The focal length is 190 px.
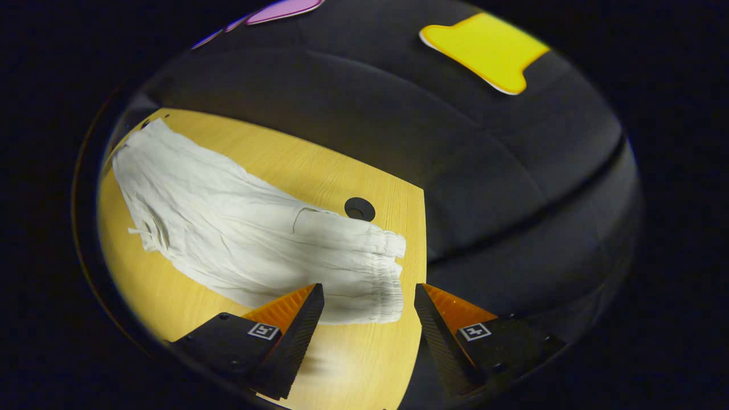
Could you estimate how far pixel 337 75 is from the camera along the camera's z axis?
20.9 cm

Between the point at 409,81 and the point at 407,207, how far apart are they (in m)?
0.278

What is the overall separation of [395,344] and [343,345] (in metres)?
0.079

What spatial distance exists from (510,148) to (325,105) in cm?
34.0

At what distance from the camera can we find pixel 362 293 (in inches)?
8.29

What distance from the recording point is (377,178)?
394mm

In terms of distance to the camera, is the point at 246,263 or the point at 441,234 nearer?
the point at 246,263

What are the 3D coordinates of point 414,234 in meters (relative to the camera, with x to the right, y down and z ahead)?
(0.095, 0.056, 0.341)

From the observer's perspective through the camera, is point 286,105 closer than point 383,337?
No

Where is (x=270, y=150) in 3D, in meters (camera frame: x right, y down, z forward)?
(-0.196, -0.138, 0.322)

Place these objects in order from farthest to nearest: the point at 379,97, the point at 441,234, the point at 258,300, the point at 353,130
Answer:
the point at 441,234 → the point at 353,130 → the point at 379,97 → the point at 258,300

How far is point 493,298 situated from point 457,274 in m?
0.123

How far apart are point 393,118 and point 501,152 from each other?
204 mm

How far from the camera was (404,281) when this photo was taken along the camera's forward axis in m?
0.267

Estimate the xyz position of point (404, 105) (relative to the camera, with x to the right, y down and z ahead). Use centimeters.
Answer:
(5.9, -18.2, 23.3)

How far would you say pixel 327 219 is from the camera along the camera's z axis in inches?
9.60

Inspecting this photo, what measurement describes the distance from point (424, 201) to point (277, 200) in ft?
1.034

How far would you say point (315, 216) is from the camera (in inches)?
9.47

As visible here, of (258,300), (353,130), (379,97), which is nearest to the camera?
(258,300)

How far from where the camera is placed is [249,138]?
31.8cm

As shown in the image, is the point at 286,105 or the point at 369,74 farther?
the point at 286,105

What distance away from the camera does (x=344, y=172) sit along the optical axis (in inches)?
14.43

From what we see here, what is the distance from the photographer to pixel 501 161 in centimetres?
25.7
